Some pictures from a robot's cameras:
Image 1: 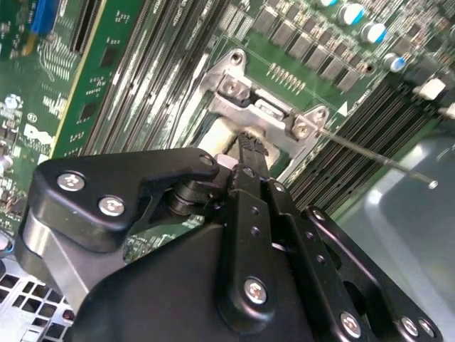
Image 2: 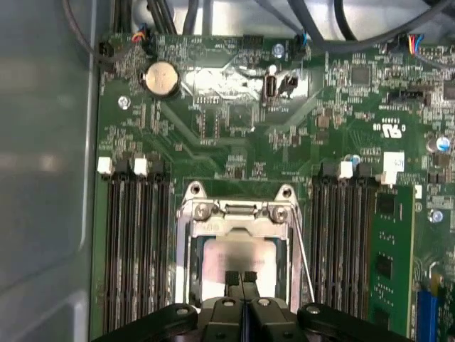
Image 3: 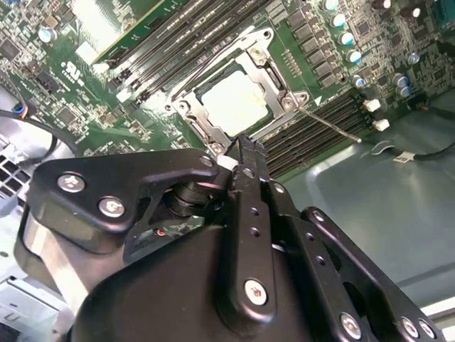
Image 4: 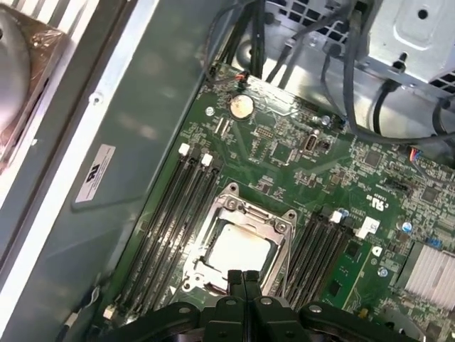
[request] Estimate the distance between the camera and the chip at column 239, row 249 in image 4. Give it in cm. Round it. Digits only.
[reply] 24
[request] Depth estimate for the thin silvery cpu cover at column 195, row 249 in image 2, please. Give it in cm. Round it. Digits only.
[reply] 17
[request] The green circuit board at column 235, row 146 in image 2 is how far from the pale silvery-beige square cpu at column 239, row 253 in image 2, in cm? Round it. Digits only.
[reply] 6
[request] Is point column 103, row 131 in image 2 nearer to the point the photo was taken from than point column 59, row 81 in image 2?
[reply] no
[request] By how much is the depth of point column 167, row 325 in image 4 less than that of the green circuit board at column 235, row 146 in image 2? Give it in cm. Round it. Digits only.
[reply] 8
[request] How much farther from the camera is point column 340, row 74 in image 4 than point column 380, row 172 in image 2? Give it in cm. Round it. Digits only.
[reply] 9
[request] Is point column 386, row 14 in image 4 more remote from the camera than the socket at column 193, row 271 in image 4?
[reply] no
